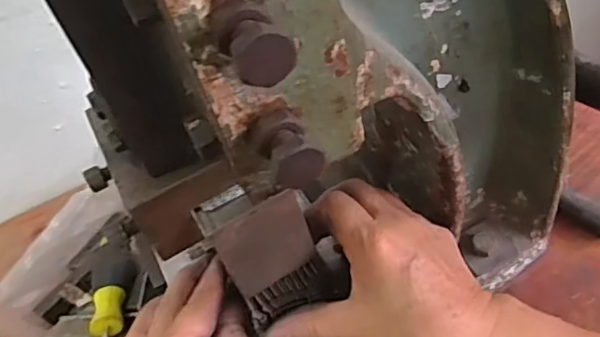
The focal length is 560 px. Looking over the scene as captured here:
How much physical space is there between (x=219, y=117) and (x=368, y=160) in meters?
0.224

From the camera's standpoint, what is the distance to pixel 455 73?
13.83 inches

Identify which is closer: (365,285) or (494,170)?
(365,285)

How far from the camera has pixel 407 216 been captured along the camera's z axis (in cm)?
30.7

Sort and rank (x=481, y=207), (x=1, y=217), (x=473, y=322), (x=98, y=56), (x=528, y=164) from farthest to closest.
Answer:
(x=1, y=217)
(x=481, y=207)
(x=528, y=164)
(x=473, y=322)
(x=98, y=56)

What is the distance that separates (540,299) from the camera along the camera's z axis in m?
0.411

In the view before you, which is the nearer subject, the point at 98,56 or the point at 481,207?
the point at 98,56

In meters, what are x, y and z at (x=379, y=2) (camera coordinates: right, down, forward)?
(0.042, -0.088, 0.288)

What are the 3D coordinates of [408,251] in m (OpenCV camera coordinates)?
(0.057, 0.042, 0.288)

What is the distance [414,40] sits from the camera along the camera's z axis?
31.6 cm

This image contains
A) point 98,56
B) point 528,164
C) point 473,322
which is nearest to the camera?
point 98,56

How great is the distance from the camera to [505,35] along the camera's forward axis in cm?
35.0

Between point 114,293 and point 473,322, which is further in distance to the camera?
point 114,293

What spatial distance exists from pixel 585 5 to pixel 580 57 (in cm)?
70.0

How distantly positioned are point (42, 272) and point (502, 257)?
0.377m

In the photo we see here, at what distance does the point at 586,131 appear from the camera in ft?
1.678

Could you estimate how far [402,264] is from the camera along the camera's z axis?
282mm

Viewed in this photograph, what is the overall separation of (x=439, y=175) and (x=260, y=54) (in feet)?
0.627

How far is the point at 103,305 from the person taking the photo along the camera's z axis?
45.8 centimetres

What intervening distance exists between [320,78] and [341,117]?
21mm

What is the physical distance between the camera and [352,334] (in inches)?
11.80

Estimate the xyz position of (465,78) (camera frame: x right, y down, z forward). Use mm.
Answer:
(111, -60, 358)

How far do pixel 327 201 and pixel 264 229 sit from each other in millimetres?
49
